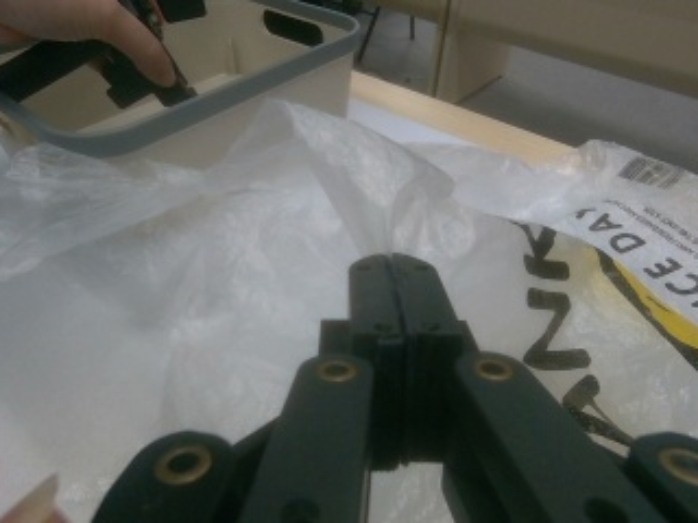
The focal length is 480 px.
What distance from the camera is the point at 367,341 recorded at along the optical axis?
0.260ft

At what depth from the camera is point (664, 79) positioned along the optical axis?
53.57 inches

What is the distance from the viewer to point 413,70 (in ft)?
7.252

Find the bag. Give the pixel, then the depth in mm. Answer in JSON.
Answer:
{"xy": [267, 216], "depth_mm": 334}

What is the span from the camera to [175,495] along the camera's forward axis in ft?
0.163

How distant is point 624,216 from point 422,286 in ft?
0.772

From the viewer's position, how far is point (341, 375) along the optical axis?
7.1 centimetres

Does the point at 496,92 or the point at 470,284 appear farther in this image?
the point at 496,92

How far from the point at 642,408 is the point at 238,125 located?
0.985ft

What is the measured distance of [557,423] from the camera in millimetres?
58

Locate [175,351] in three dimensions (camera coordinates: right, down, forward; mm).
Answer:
(-97, 50, 263)

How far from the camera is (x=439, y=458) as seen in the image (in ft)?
0.263

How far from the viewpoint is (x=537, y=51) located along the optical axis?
1537 millimetres

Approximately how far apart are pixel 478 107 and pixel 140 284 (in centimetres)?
197.0

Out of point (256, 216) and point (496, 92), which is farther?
point (496, 92)

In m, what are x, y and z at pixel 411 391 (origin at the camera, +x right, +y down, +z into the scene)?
(0.010, 0.021, 0.079)

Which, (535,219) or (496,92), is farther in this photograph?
(496,92)

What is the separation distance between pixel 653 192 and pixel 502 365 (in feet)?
0.885
